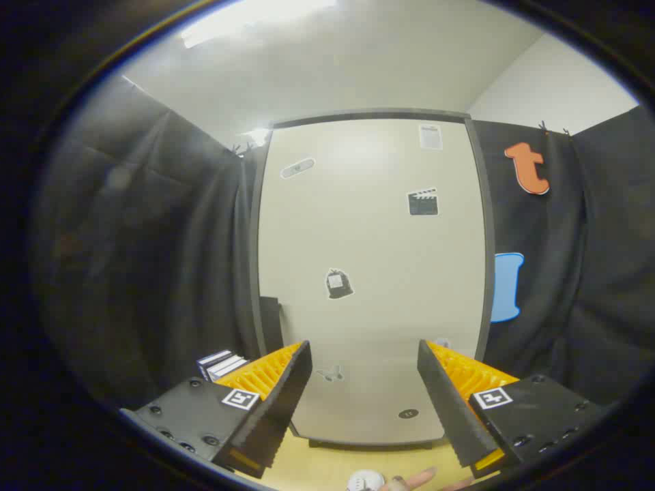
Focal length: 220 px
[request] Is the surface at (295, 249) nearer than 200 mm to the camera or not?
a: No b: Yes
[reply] a
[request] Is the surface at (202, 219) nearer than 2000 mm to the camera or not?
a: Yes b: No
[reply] a
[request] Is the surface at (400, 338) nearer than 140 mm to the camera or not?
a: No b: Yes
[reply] a
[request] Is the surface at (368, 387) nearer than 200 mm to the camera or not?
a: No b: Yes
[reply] a
